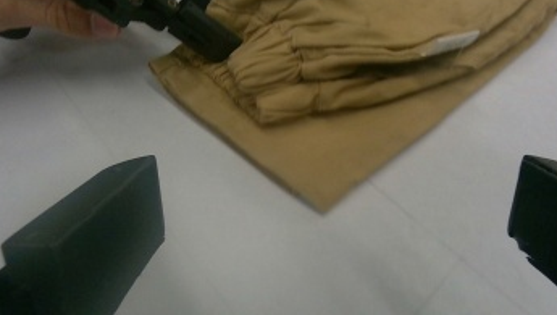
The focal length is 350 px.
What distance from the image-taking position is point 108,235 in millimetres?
71

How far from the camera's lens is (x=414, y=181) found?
0.18 meters

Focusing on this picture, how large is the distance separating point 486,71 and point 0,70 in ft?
1.09

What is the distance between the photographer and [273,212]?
0.605 ft

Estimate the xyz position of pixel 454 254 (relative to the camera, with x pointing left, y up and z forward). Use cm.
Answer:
(-8.3, -4.6, 16.1)

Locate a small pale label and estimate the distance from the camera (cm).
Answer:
(449, 44), 18.0 cm

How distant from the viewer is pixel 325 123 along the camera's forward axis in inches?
7.77

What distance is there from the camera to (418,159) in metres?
0.19

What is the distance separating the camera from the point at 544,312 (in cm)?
14.5

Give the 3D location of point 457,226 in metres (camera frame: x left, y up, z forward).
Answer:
(-0.088, -0.034, 0.167)

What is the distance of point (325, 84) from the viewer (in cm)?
18.9

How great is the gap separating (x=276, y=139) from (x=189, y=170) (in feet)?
0.17

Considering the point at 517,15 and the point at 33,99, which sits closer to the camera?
the point at 517,15

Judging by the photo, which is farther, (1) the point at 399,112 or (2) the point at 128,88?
(2) the point at 128,88

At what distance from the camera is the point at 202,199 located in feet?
0.64

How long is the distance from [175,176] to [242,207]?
4.5cm

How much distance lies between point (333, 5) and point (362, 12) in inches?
0.77

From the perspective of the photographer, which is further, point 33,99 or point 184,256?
point 33,99
